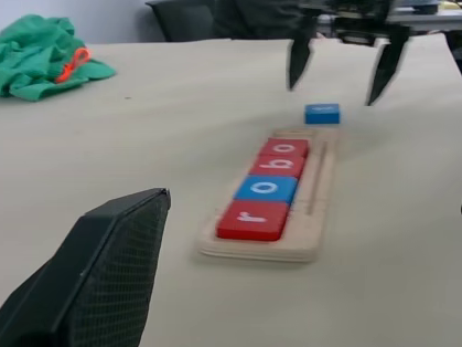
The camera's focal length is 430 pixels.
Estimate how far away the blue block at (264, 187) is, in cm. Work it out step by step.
Physical span ≈ 3.0 cm
Edge pixels: (241, 186), (294, 190)
Span in the image = √((294 − 241)² + (190 − 186)²) = 53 px
Depth = focal length × physical span / span in the image = 430 × 3.0 / 53 = 24.3 cm
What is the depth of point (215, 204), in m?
0.247
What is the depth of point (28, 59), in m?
0.526
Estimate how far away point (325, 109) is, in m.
0.361
